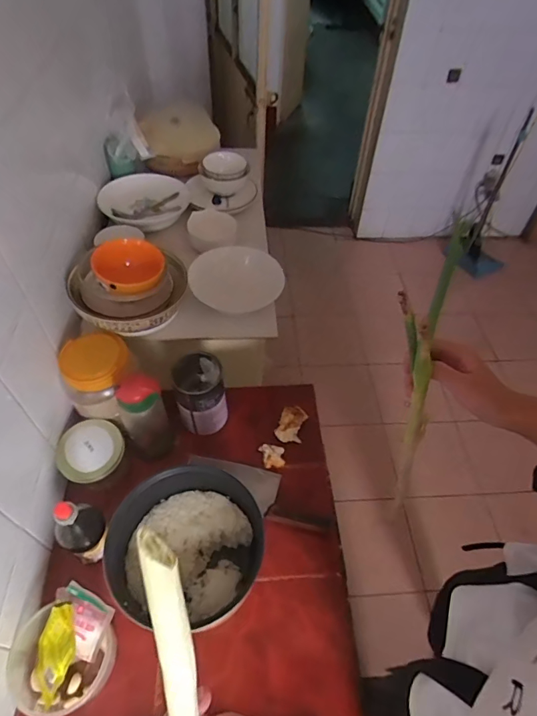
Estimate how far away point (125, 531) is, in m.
0.625
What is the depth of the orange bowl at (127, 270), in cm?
82.3
